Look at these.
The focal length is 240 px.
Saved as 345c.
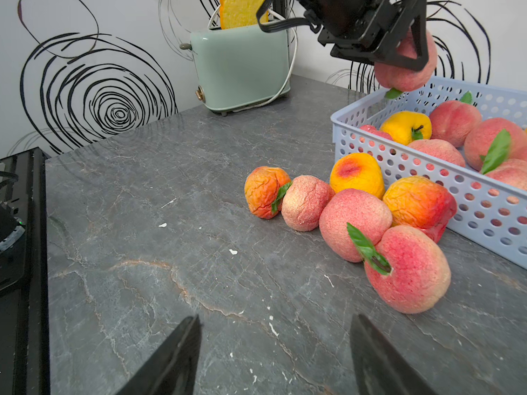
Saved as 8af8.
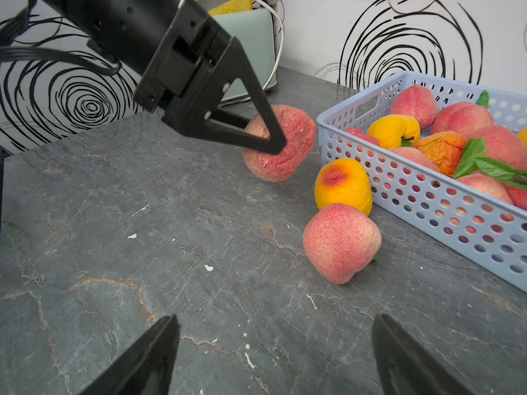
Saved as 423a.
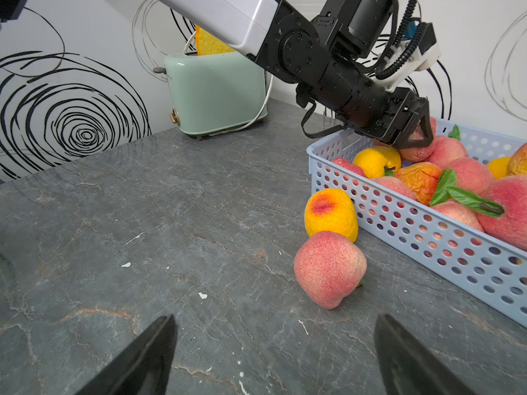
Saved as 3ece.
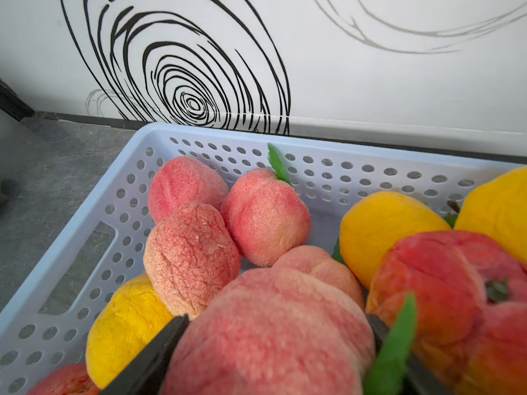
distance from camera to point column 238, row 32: 25cm.
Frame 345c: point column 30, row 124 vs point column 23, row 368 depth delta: 32cm.
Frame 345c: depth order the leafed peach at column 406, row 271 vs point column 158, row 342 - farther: Point column 158, row 342.
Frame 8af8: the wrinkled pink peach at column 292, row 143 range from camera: 20cm.
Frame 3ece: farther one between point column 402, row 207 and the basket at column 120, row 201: The basket at column 120, row 201.
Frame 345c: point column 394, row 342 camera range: 20cm.
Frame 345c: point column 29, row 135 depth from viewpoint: 55cm.
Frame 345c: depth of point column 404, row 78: 28cm.
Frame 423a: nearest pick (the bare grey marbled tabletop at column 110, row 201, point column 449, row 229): Point column 449, row 229.
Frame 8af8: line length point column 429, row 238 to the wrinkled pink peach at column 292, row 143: 20cm.
